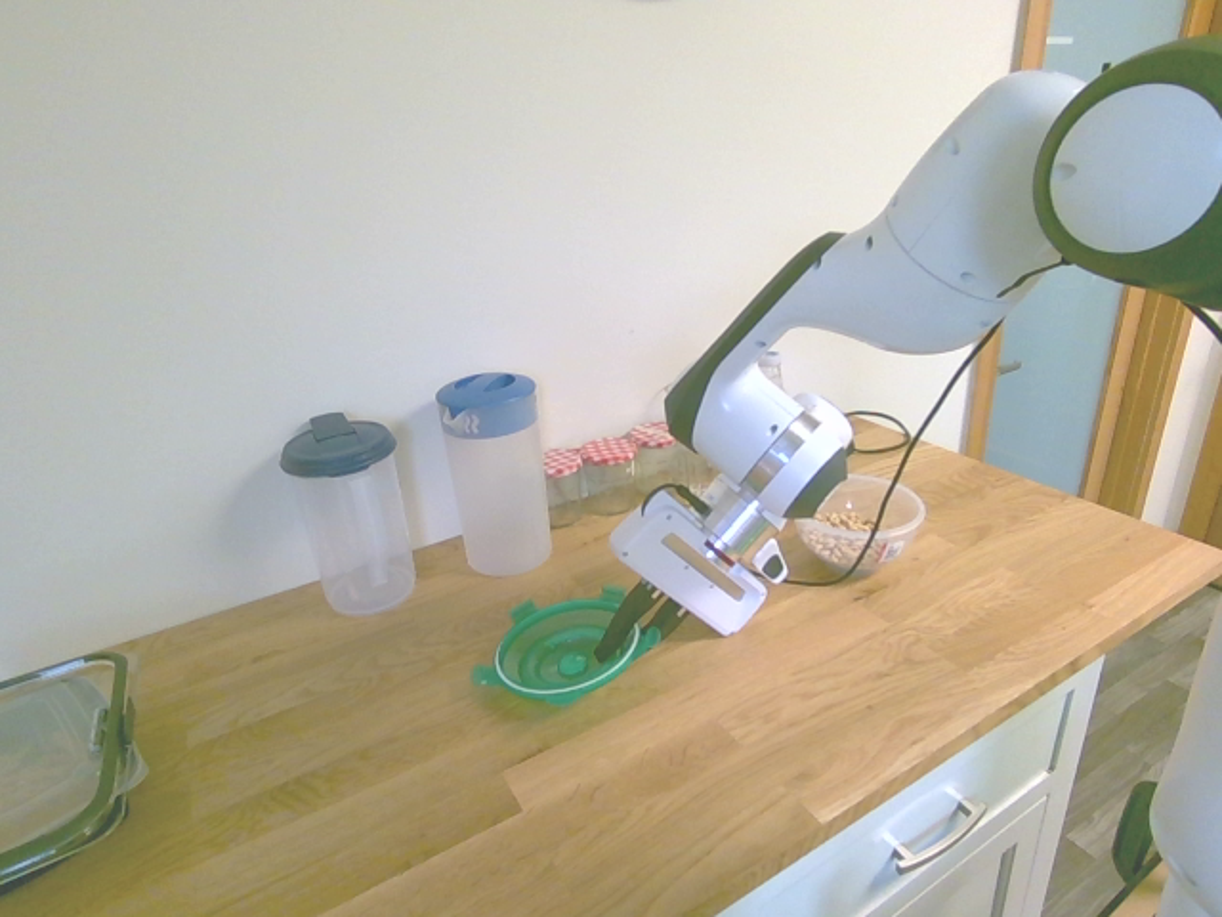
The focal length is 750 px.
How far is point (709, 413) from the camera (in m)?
0.681
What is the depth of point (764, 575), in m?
0.810
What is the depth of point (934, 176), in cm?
46.1
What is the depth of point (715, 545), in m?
0.782
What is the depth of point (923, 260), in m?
0.477
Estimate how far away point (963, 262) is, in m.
0.463
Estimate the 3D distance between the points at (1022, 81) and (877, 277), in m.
0.133
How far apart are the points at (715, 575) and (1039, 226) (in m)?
0.462
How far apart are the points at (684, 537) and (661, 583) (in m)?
0.053
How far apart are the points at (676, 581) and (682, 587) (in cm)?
1.1
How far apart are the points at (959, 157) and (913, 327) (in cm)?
10.8
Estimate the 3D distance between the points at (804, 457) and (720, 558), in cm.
16.0
